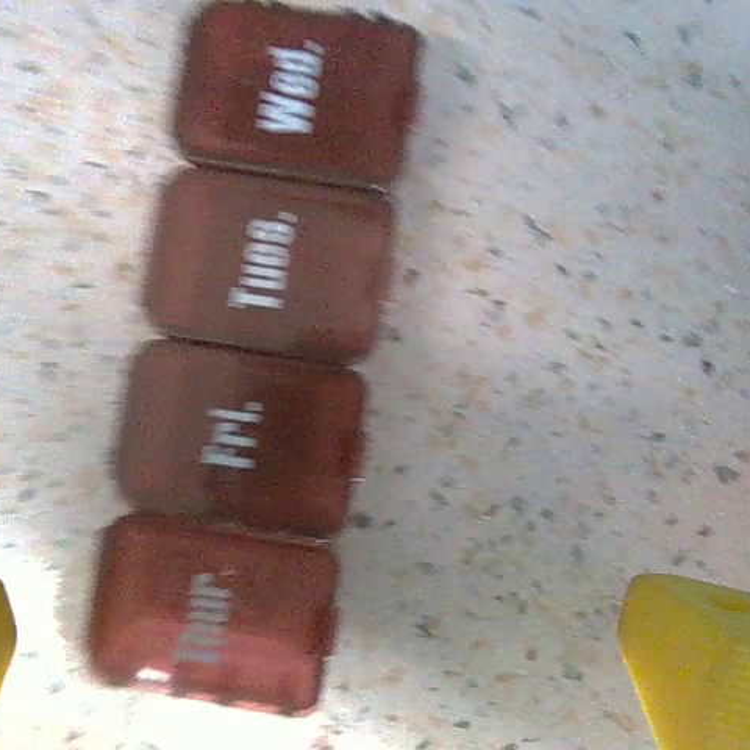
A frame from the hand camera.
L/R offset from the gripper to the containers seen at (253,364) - 10 mm to the left.
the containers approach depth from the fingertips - 22 mm.
